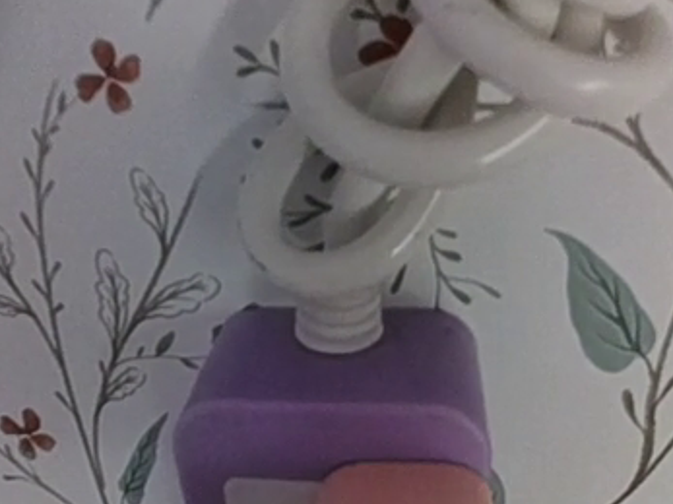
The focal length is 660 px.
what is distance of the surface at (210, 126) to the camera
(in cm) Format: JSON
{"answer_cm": 11.0}

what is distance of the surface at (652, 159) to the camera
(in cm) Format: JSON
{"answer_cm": 10.3}

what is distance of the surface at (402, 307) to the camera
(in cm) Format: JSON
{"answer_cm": 11.7}

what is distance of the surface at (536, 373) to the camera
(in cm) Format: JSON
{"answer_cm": 11.9}

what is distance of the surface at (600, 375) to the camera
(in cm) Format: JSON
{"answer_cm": 11.8}

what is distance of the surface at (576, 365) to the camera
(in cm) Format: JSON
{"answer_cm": 11.8}

